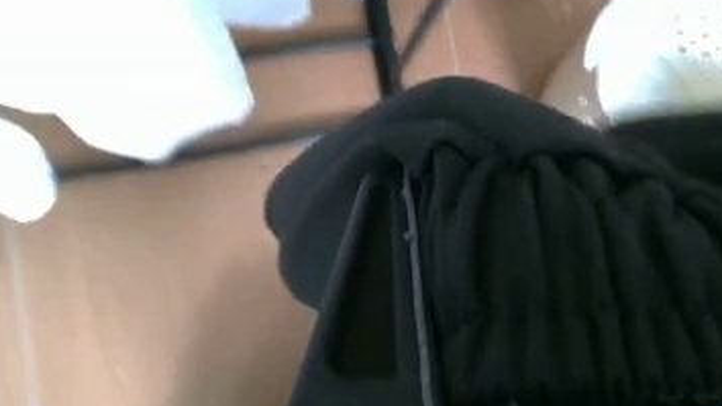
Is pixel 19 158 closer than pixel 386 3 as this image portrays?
Yes

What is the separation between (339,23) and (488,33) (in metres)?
0.29

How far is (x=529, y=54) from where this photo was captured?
1.30m

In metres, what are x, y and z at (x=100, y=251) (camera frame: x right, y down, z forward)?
(-0.445, 0.084, 1.158)

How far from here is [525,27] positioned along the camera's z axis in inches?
51.39

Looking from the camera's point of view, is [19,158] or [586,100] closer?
[19,158]

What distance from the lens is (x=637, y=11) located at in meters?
1.17

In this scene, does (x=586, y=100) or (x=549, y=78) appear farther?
(x=549, y=78)

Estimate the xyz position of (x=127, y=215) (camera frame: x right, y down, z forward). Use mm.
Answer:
(-404, 21, 1171)

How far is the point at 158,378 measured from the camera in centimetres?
114.6

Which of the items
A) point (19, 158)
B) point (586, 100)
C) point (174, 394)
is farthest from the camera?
point (174, 394)

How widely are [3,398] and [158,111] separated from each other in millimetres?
723

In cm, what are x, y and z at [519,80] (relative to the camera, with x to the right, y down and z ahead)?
(31.0, -24.0, 129.3)

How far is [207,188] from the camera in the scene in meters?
1.19

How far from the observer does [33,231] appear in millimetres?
1149

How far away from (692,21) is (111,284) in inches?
44.07

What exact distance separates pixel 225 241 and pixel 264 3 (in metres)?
0.49

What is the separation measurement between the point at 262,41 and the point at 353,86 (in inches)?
7.37

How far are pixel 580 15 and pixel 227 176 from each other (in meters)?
0.77

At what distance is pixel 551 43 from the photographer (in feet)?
4.29

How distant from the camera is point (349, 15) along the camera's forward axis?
4.139 ft

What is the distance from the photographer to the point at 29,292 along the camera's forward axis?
3.724 feet

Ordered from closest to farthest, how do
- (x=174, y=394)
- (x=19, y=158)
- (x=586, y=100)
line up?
(x=19, y=158) < (x=586, y=100) < (x=174, y=394)
